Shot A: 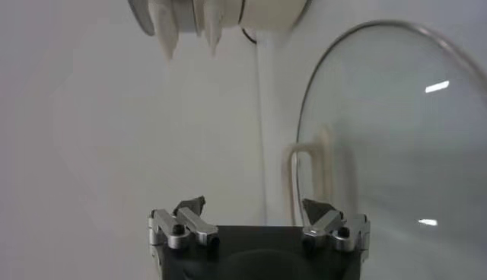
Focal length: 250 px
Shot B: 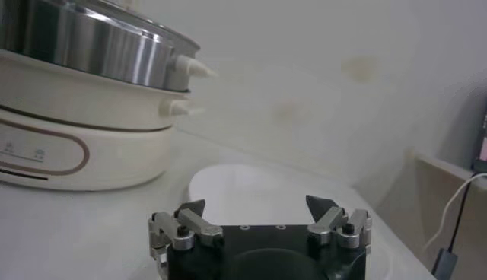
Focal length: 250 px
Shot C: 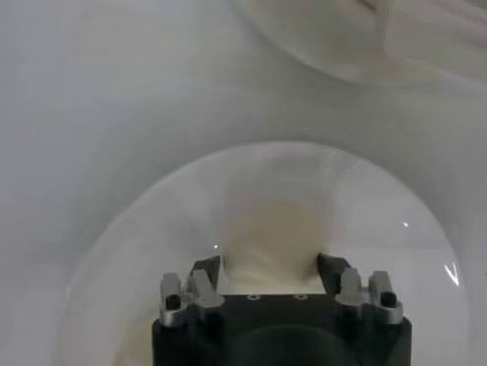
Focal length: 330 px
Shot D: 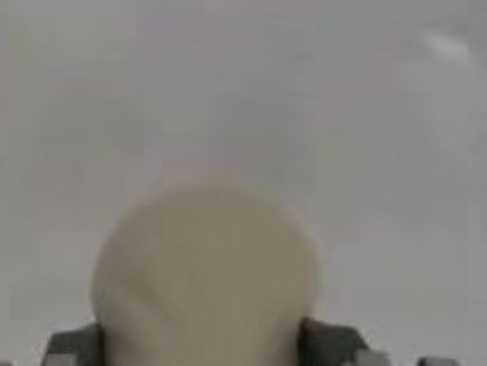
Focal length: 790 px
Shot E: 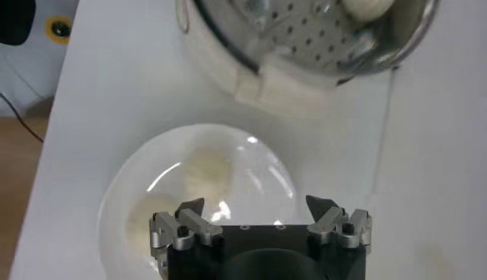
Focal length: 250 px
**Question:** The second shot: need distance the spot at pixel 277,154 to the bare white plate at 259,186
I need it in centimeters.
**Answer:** 25.7 cm

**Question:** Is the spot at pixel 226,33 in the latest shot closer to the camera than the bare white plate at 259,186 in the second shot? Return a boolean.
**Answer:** true

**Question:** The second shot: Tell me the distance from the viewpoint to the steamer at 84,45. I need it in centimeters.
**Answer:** 25.2 cm

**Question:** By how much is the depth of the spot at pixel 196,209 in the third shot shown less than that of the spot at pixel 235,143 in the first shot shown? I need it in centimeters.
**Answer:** 41.4 cm

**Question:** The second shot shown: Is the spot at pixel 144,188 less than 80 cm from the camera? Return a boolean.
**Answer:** true

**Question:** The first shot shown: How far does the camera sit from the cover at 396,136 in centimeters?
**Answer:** 19.8 cm

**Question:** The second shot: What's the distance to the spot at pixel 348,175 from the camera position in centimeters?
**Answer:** 73.6 cm

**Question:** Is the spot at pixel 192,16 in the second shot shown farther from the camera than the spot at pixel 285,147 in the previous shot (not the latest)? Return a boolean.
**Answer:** true

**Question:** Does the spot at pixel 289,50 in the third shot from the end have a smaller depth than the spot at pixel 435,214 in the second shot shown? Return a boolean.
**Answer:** true

